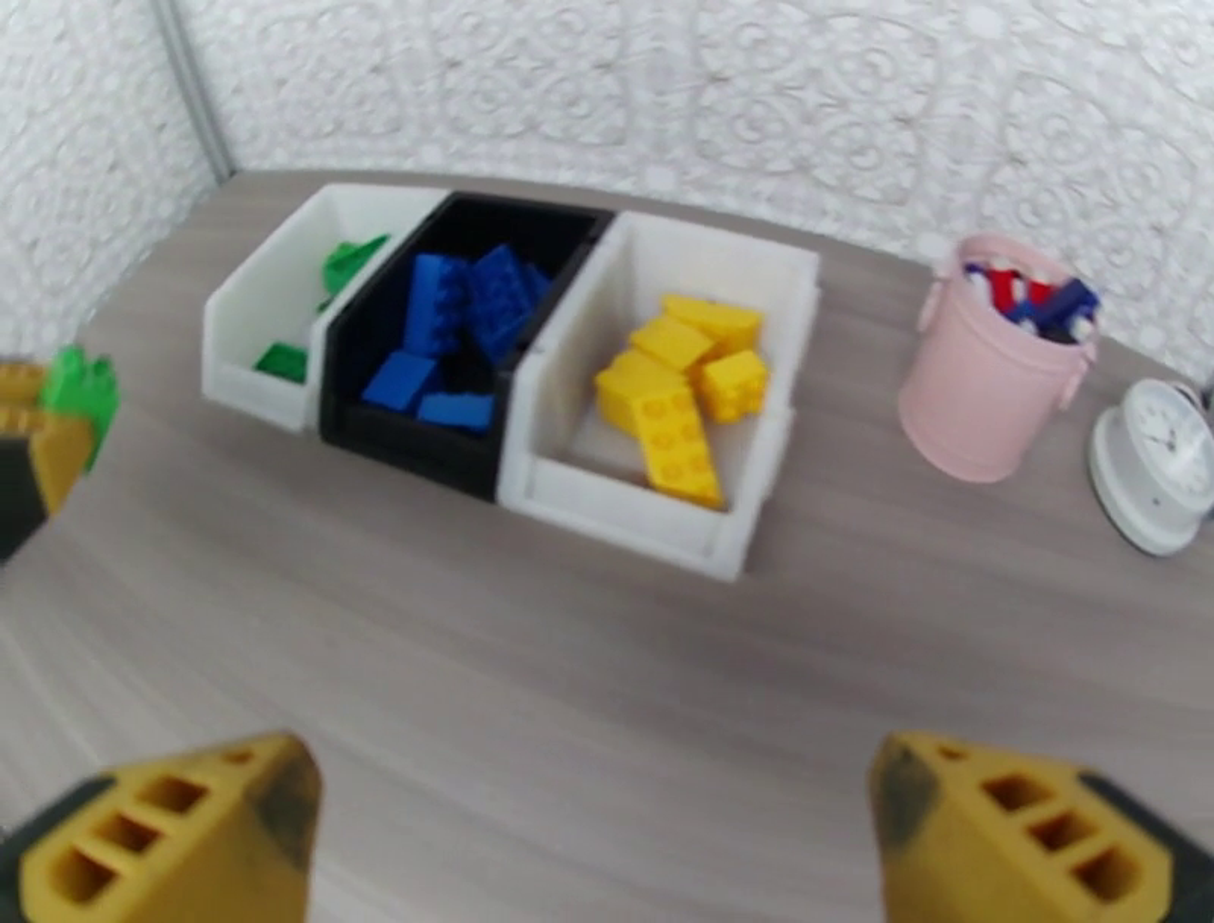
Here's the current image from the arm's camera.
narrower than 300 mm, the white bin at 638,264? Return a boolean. True
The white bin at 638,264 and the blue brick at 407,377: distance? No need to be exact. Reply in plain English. A straight line from the white bin at 638,264 to the blue brick at 407,377 would be 152 mm long.
